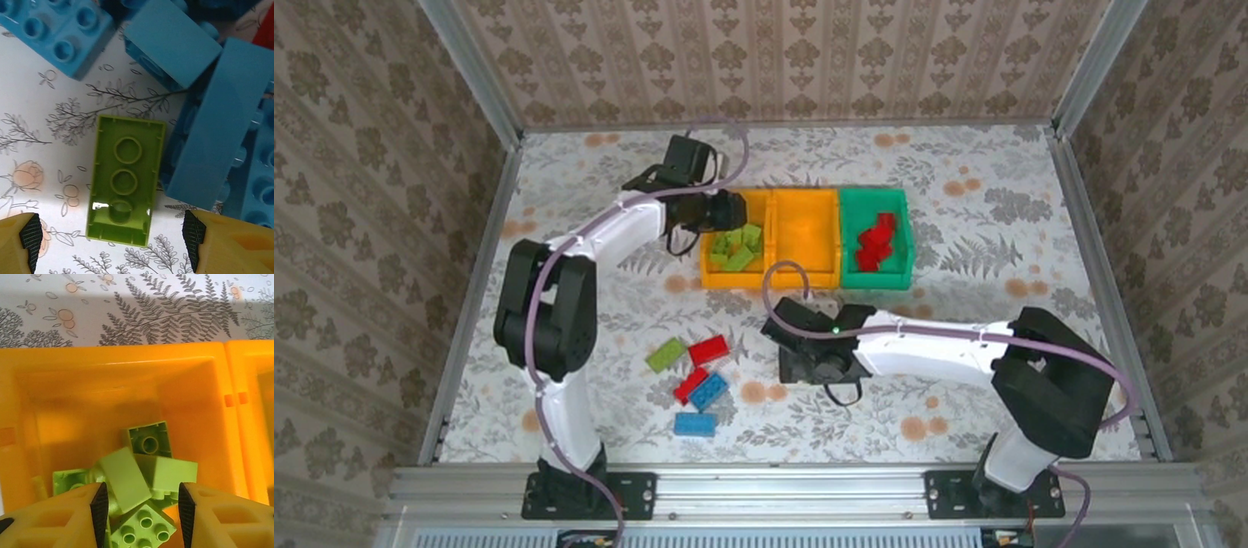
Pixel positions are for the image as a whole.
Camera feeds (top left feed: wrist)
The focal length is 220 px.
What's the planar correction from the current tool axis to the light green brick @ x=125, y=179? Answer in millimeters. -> right by 7mm; up by 5mm
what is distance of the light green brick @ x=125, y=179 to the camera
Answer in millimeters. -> ~111mm
